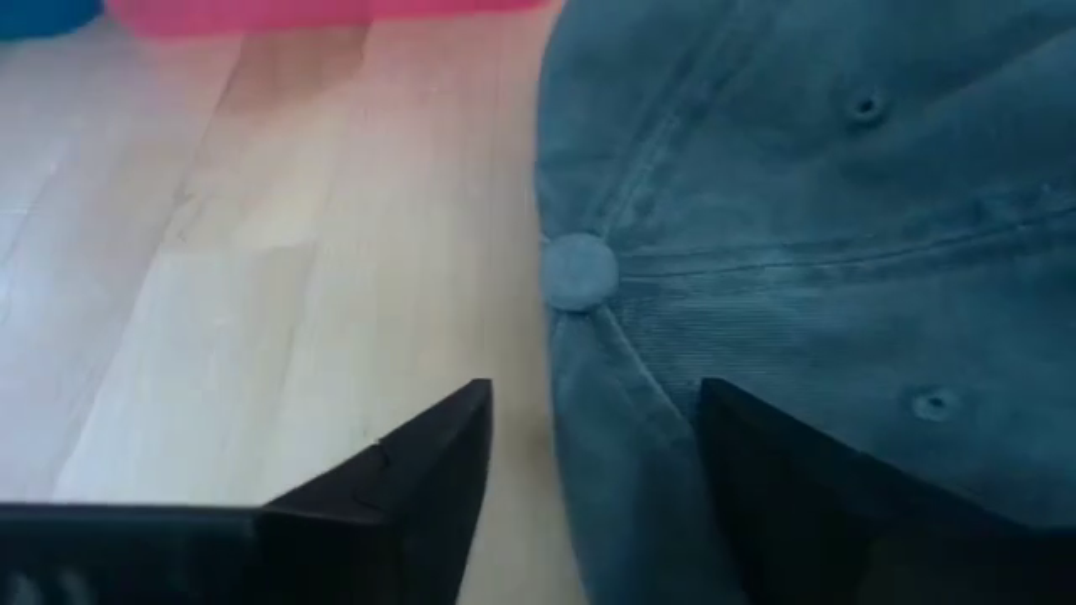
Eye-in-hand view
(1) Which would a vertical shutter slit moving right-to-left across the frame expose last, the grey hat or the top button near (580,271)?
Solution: the top button
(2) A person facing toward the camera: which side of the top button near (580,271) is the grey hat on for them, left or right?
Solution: left
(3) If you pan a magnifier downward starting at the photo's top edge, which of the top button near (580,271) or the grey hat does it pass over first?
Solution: the grey hat
